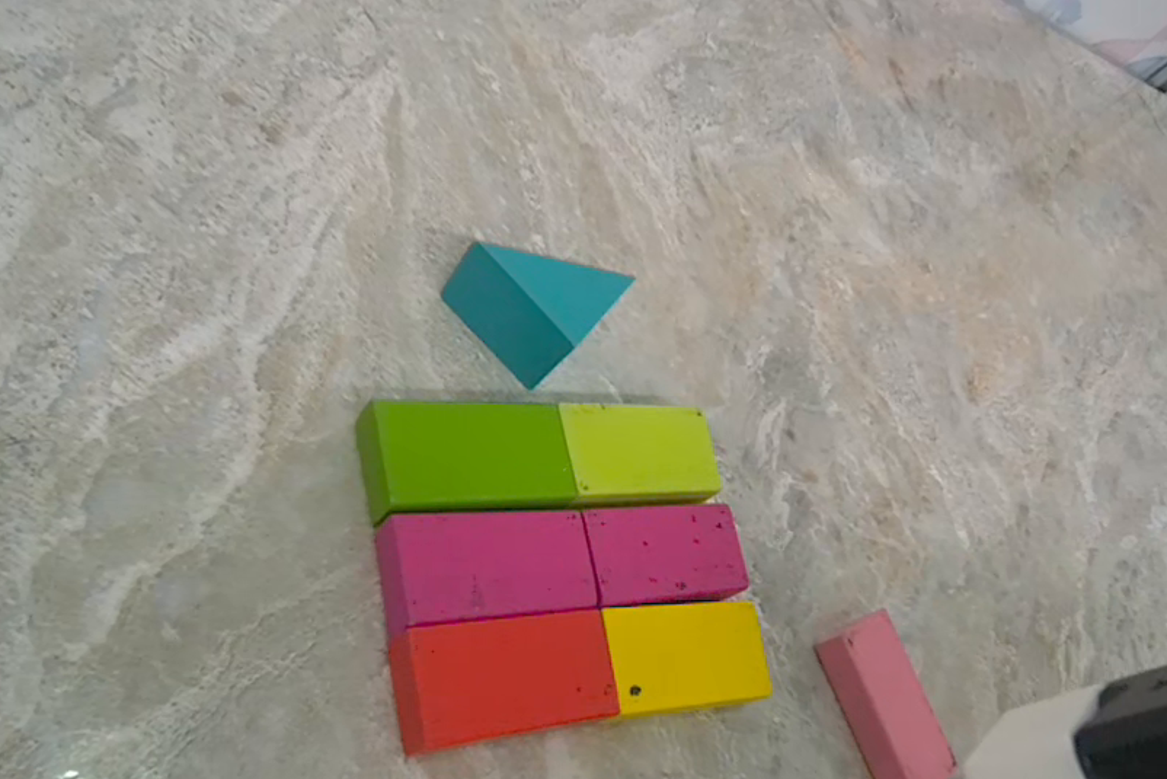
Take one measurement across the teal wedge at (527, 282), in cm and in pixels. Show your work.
Physical size ≈ 3.8 cm
Opposite edges: (490, 245), (584, 339)
Apparent size = √((584 − 490)² + (339 − 245)²) = 133 px
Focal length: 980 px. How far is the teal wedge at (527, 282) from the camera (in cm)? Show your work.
Depth = focal length × physical size ÷ apparent size = 980 × 3.8 ÷ 133 = 28.0 cm
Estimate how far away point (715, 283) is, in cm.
38.8
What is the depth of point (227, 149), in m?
0.285
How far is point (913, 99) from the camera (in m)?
0.529
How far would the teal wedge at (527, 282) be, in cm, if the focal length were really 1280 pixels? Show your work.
Depth = focal length × physical size ÷ apparent size = 1280 × 3.8 ÷ 133 = 36.6 cm
